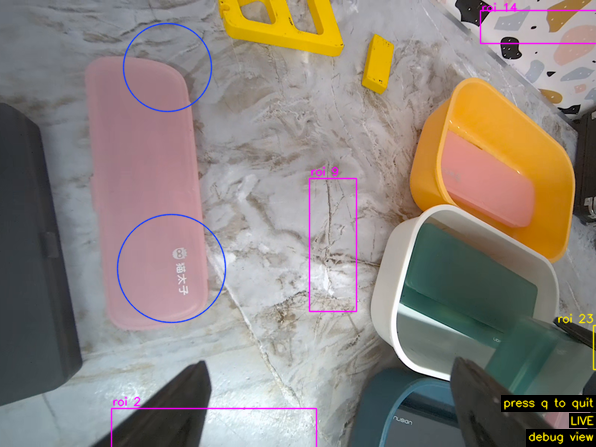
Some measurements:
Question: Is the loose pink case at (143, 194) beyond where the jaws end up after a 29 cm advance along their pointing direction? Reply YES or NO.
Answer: NO.

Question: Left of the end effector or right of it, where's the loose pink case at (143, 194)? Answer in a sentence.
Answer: Horizontally, the loose pink case at (143, 194) is offset from the gripper to the left.

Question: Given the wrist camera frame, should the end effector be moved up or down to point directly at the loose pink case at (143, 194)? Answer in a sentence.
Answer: To point straight at the loose pink case at (143, 194), the robot's hand shifts in its camera picture up.

